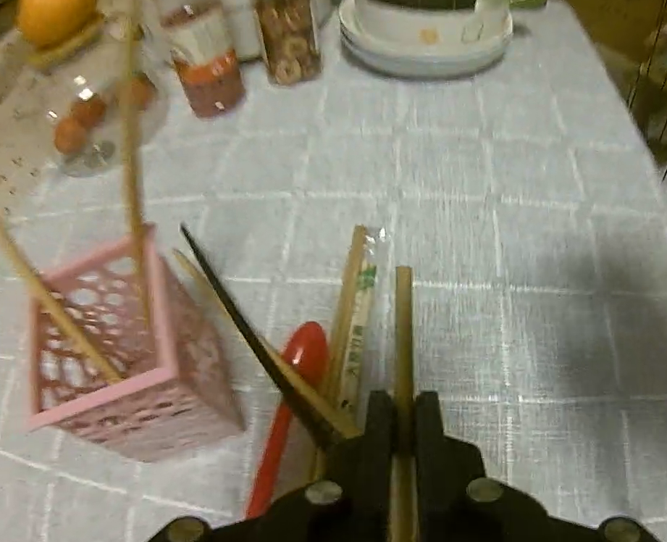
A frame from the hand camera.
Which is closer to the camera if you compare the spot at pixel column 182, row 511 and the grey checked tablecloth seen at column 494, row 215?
The spot at pixel column 182, row 511 is closest.
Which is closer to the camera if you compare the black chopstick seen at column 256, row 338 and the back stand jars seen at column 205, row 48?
The black chopstick is closest.
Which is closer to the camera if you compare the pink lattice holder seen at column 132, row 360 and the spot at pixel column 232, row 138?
The pink lattice holder seen at column 132, row 360 is closest.
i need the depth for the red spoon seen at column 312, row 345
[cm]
That's 24.8 cm.
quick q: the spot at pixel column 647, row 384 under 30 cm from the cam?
yes
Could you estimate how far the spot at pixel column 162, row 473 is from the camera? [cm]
I'd estimate 22.6 cm.
